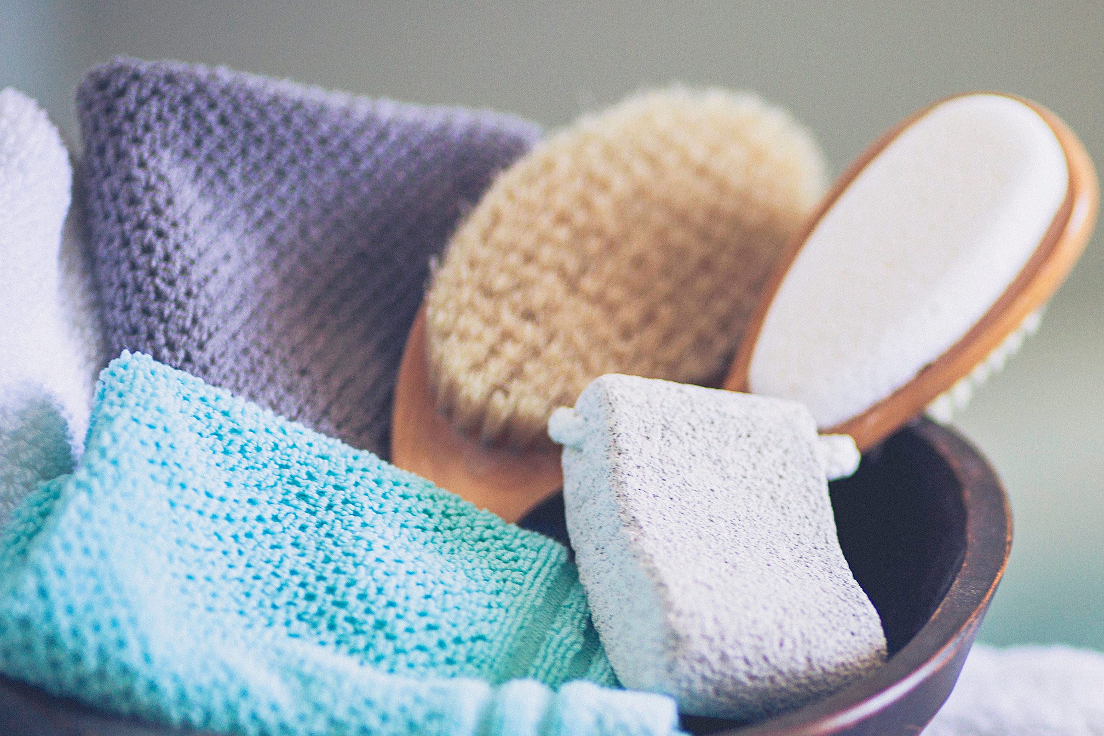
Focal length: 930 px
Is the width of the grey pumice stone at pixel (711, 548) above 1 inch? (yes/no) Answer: yes
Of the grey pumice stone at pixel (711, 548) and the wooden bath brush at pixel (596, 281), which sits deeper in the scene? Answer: wooden bath brush
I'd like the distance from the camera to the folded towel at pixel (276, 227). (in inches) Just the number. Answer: 10.2
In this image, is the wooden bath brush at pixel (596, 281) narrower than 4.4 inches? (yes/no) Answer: yes
